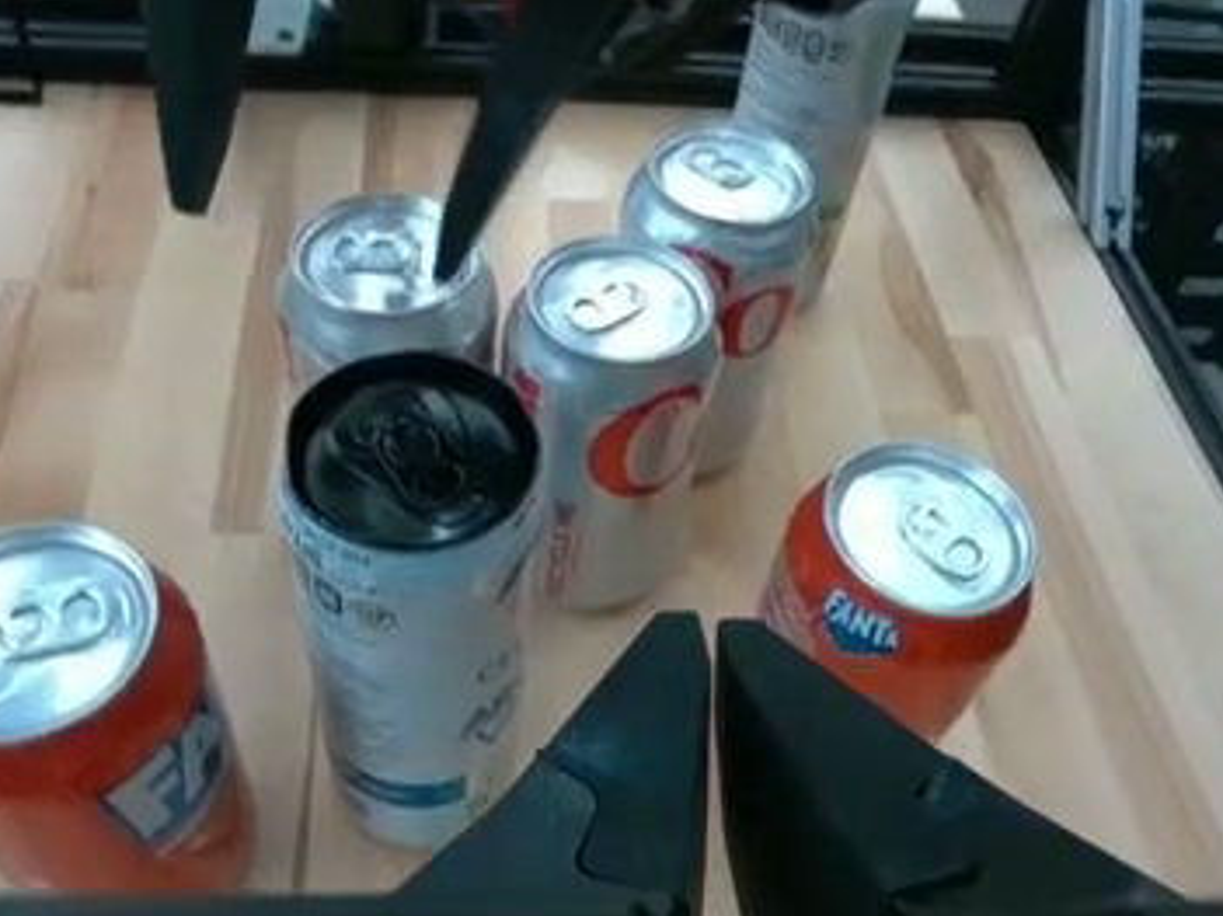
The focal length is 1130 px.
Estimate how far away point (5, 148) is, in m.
0.526
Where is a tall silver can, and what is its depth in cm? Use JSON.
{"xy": [611, 356], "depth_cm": 30.9}
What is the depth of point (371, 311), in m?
0.311
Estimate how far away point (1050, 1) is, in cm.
58.2
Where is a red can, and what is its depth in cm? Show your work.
Pixel: (897, 597)
Opposite edges: (807, 496), (1011, 642)
Apparent size = √((1011 - 807)² + (642 - 496)²) = 251 px
Physical size ≈ 6.1 cm
Depth = focal length × physical size / apparent size = 1130 × 6.1 / 251 = 27.5 cm
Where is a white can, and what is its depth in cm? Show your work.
Pixel: (409, 471)
Opposite edges: (301, 600), (524, 600)
Apparent size = 524 - 301 = 223 px
Physical size ≈ 4.8 cm
Depth = focal length × physical size / apparent size = 1130 × 4.8 / 223 = 24.3 cm
